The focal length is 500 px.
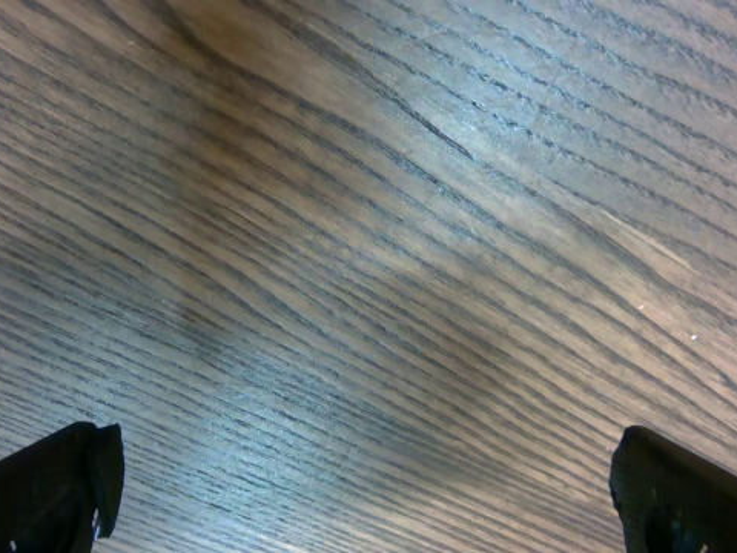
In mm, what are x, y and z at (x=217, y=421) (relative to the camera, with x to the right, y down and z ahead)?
(-40, 38, 130)

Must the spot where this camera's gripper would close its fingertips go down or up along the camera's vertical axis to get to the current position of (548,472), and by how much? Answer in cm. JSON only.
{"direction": "down", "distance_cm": 2.3}

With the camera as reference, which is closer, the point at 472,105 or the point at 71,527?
the point at 71,527

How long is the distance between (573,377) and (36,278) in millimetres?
139

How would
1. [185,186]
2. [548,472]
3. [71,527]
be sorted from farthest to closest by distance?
[548,472], [185,186], [71,527]

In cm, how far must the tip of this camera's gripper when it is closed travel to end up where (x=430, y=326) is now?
4.5

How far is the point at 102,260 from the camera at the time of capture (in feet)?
0.376

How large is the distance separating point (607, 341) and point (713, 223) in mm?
40

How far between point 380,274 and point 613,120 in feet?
0.215

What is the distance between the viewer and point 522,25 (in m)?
0.110

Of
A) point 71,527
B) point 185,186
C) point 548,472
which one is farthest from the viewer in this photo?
point 548,472

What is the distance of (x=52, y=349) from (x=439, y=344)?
9.7 cm

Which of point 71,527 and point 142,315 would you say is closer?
point 71,527

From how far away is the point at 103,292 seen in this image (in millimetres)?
117

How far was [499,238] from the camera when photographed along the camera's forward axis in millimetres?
124

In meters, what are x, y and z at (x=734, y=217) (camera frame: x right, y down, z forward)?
(0.093, -0.015, 0.129)

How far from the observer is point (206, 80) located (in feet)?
0.348

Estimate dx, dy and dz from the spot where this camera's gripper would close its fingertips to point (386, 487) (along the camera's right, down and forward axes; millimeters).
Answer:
(9, 26, 47)

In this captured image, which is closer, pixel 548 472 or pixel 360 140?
pixel 360 140

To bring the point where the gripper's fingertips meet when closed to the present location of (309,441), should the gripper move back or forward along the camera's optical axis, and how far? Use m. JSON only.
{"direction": "forward", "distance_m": 0.040}

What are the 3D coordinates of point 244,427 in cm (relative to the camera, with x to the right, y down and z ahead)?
(-3.3, 4.0, 13.1)

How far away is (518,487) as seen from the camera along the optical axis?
147 millimetres

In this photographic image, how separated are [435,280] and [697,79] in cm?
7.7

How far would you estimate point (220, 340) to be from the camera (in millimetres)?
124

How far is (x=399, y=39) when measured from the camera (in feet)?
0.355

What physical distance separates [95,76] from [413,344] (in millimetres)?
96

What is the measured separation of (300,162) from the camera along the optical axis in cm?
11.3
